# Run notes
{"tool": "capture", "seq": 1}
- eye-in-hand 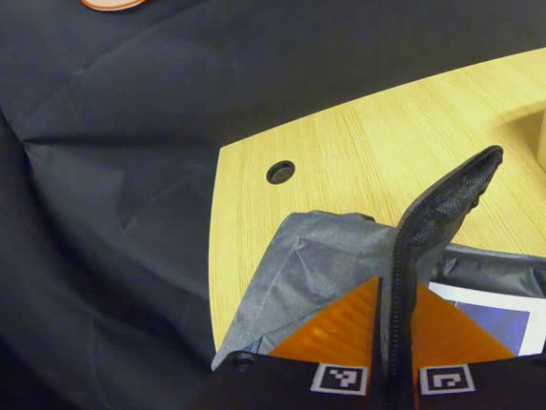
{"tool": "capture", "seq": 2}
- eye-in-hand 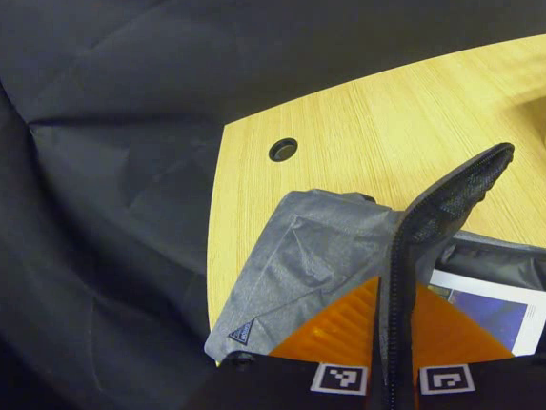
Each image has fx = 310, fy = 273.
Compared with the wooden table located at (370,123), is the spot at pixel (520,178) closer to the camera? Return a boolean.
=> true
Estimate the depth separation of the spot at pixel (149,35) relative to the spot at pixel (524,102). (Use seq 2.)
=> approximately 0.103 m
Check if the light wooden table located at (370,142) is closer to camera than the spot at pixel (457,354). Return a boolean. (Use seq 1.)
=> false
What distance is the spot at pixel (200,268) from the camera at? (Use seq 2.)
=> approximately 0.749 m
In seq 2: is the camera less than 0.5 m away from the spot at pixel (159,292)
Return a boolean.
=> false
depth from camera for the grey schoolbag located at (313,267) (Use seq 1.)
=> approximately 0.369 m
